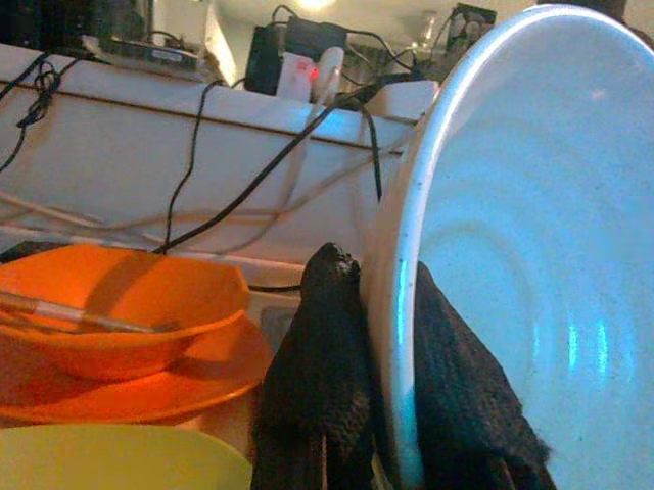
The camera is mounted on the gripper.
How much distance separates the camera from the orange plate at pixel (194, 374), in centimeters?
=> The orange plate at pixel (194, 374) sits about 33.0 centimeters away.
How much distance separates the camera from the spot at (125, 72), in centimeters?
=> The spot at (125, 72) sits about 46.0 centimeters away.
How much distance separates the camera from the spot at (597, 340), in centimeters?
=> The spot at (597, 340) sits about 15.5 centimeters away.
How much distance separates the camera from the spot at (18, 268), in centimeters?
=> The spot at (18, 268) sits about 34.1 centimeters away.
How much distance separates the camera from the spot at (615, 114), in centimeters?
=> The spot at (615, 114) sits about 12.6 centimeters away.
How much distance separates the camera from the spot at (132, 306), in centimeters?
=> The spot at (132, 306) sits about 38.5 centimeters away.
